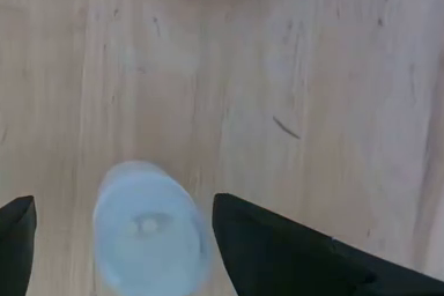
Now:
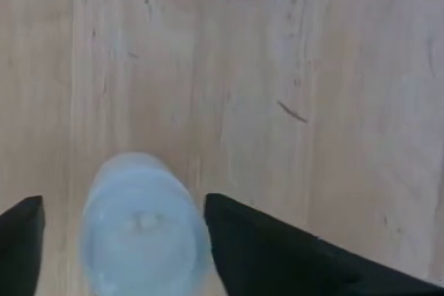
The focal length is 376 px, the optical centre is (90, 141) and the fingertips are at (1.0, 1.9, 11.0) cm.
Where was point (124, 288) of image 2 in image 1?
[131, 282]
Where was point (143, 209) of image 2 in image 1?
[150, 211]
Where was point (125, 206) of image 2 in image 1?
[132, 208]
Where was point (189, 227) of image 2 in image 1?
[192, 228]
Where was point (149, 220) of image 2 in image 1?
[155, 221]
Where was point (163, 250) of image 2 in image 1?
[170, 248]
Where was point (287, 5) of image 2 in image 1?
[284, 29]
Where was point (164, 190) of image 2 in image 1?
[170, 194]
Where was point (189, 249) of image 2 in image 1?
[192, 248]
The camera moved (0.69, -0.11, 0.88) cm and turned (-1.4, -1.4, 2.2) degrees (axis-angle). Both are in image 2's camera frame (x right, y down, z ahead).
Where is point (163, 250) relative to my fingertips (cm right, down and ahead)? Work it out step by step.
In image 1: (170, 248)
Lens distortion: small
With the camera's turn undone = (170, 248) rotated by (1.4, 1.4, -2.2) degrees = (183, 235)
Shift in x = 183 − 163 = 20 px
Pixels from centre = 183 − 90 = 93 px
Depth = (focal length × move right − pixels from centre × move ahead) / shift = (376 × 0.69 − 93 × 0.88) / 20 = (259.44 − 81.84) / 20 = 177.6 / 20 = 8.9 cm
Right of the camera = (x − centre x) × depth / focal length = (163 − 90) × 8.9 / 376 = 1.7 cm
Down from the camera = (y − centre y) × depth / focal length = (250 − 141) × 8.9 / 376 = 2.6 cm
From the fingertips = (right, down, depth) − fingertips = (1.7, 2.6, 8.9) − (1.0, 1.9, 11.0) = (0.7, 0.7, -2.1) cm
Between the fingers? yes
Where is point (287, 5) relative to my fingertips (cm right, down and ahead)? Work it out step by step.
In image 1: (284, 29)
Lens distortion: small
With the camera's turn undone = (284, 29) rotated by (1.4, 1.4, -2.2) degrees = (293, 10)
Shift in x = 293 − 287 = 6 px, too small to triangulate
Estimated depth ≈ 13.6 cm
Right of the camera = (x − centre x) × depth / focal length = (287 − 90) × 13.6 / 376 = 7.1 cm
Down from the camera = (y − centre y) × depth / focal length = (5 − 141) × 13.6 / 376 = -4.9 cm
From the fingertips = (right, down, depth) − fingertips = (7.1, -4.9, 13.6) − (1.0, 1.9, 11.0) = (6.1, -6.8, 2.6) cm
Between the fingers? no
